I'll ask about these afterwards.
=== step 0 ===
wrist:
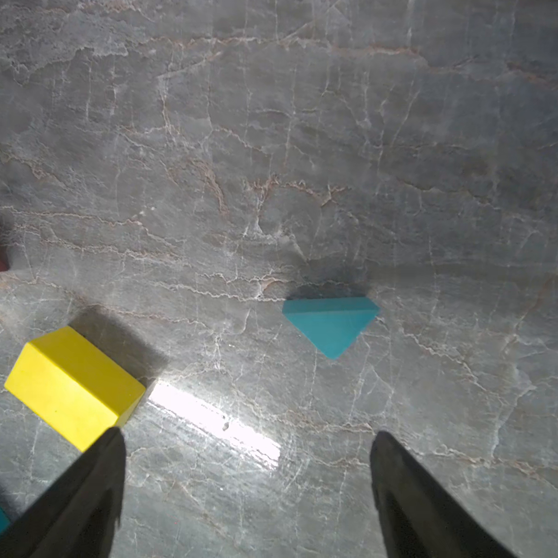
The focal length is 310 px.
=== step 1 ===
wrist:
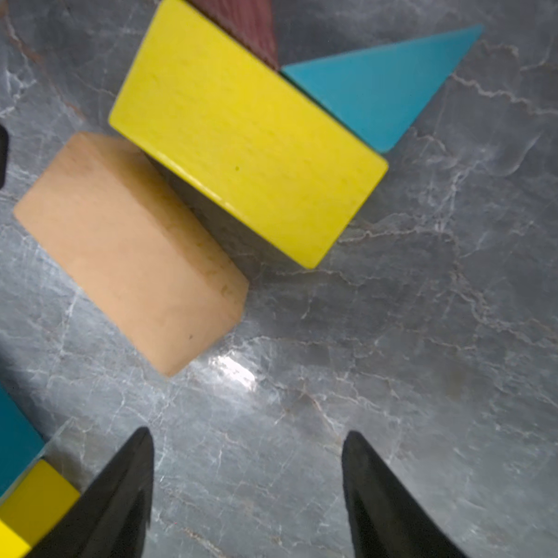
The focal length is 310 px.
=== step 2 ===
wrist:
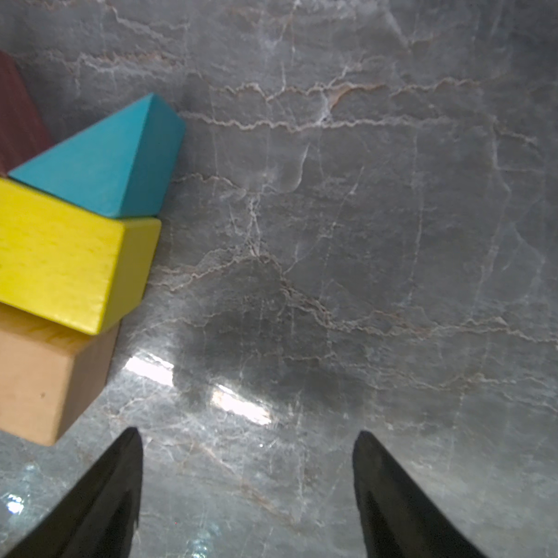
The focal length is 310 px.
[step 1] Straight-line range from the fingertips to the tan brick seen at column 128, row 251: 6 cm.
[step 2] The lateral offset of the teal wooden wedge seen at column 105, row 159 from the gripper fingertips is 3 cm to the left.
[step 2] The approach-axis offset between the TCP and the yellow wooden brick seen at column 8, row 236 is 1 cm.
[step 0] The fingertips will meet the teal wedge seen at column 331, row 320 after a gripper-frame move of 4 cm to the right, 1 cm up and 5 cm forward.
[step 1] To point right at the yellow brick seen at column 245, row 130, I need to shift 0 cm to the right and 8 cm up.
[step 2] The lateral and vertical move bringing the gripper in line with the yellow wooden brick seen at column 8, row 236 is 6 cm to the left and 6 cm up.
